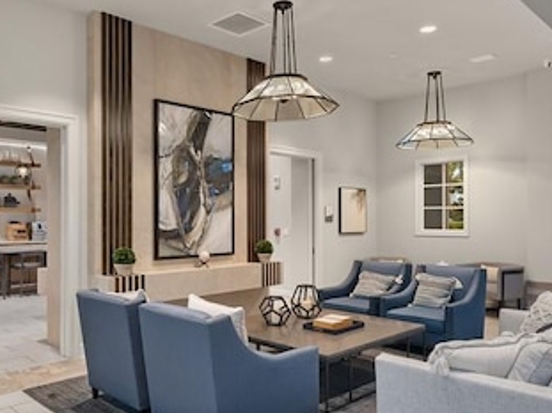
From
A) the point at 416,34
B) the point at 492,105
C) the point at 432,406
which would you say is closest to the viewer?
the point at 432,406

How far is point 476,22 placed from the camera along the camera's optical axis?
555cm

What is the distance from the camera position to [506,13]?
5352 mm

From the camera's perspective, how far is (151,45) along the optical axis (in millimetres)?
5631

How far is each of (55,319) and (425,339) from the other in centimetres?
390

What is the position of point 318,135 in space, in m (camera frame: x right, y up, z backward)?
(0.62, 1.08, -8.12)

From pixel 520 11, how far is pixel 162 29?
362 cm

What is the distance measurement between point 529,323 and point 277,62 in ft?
14.0

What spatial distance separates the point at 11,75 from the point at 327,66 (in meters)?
4.03

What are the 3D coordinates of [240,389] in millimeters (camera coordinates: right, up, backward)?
(-210, -1035, -2879)

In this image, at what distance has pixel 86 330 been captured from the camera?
152 inches

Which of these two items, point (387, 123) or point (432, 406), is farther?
point (387, 123)

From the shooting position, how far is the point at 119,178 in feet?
17.3

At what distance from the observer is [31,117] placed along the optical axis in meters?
4.77

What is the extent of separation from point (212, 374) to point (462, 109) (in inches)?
271

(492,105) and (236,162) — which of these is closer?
(236,162)

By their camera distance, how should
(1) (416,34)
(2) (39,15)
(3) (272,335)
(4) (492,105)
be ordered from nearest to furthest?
(3) (272,335), (2) (39,15), (1) (416,34), (4) (492,105)

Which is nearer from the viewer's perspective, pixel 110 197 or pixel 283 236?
pixel 110 197

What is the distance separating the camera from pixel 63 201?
5058 mm

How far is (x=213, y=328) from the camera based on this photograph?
2.74 metres

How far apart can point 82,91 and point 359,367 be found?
383 centimetres

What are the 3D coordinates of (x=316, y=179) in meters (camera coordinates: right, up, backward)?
(0.60, 0.40, -8.13)

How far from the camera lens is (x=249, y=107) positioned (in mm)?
4567
